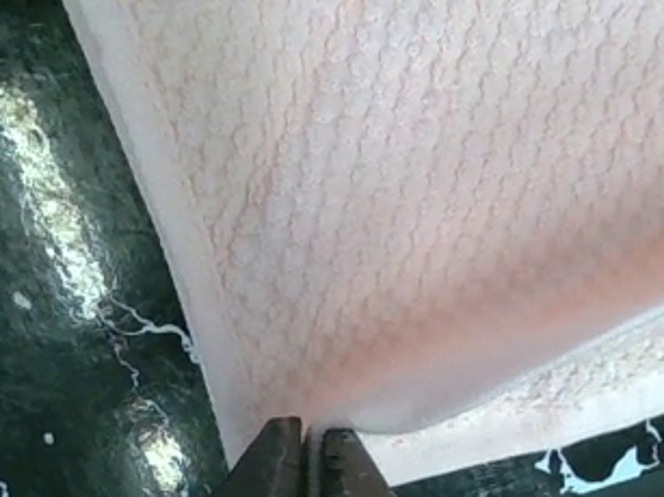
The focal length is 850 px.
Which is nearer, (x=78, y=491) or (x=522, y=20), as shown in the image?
(x=522, y=20)

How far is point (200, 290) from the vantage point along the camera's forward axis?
16.0 cm

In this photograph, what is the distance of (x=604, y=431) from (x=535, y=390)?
2.2cm

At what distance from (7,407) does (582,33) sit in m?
0.131

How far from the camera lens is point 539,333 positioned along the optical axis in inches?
6.48

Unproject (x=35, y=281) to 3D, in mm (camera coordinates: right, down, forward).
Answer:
(-57, 7, 162)

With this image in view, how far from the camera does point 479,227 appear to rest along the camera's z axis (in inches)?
6.33

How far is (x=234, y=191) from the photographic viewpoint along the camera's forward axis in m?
0.156

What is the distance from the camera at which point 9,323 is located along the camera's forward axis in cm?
16.4

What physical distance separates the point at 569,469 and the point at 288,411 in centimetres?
6.7

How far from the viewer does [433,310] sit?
0.536 feet

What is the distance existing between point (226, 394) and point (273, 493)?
60 millimetres

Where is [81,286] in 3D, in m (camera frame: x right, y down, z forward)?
(-0.049, 0.008, 0.163)

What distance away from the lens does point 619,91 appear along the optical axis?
0.157 metres

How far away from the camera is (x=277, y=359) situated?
0.164 meters

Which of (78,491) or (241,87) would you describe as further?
(78,491)

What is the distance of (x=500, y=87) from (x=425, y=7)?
0.064 feet

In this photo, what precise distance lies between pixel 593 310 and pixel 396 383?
0.041 m

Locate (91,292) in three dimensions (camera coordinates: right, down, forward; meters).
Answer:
(-0.047, 0.009, 0.164)

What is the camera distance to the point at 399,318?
0.163 meters
